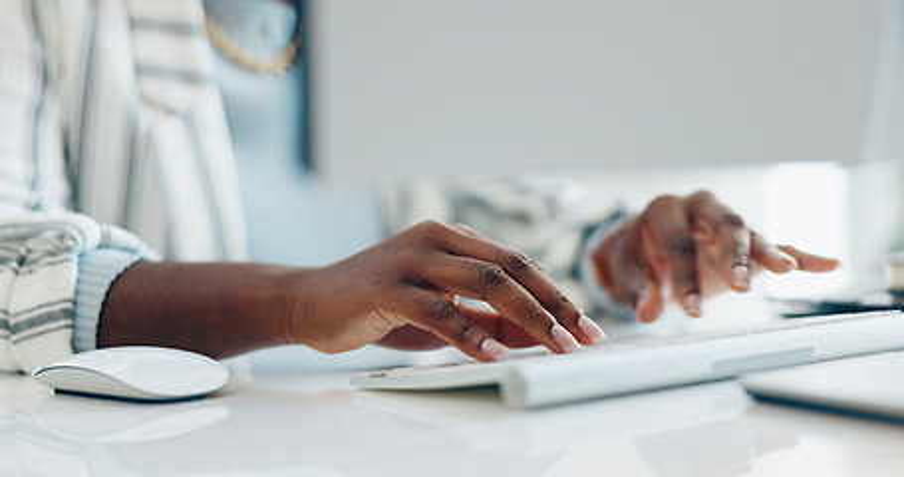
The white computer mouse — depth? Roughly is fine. It's roughly 68 cm from the lens.
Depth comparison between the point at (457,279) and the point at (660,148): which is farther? The point at (457,279), by depth.
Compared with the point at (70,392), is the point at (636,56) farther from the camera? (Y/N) N
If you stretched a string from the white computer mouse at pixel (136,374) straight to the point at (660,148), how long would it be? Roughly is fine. I'd say 30 cm.
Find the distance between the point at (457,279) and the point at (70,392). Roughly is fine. About 22 cm apart.
